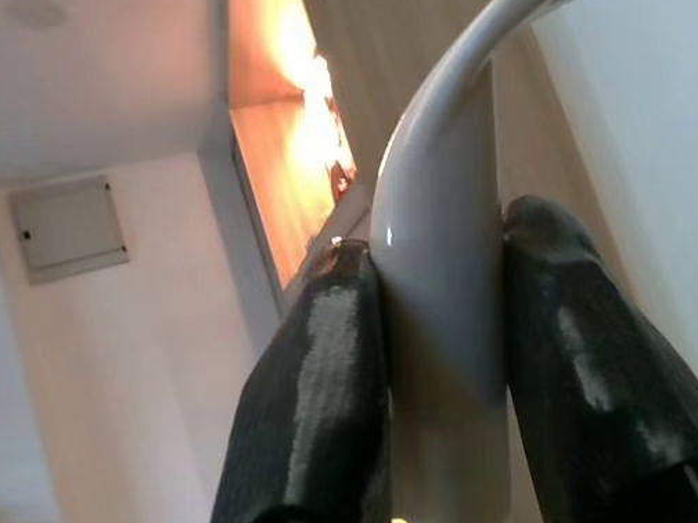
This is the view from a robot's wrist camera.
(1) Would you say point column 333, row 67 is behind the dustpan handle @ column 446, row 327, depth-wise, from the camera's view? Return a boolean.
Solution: True
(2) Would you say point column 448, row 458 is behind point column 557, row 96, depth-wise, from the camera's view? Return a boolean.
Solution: False
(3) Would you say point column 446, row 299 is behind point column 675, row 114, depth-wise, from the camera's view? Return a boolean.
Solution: False
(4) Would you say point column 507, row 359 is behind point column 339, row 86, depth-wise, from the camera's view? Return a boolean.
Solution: False
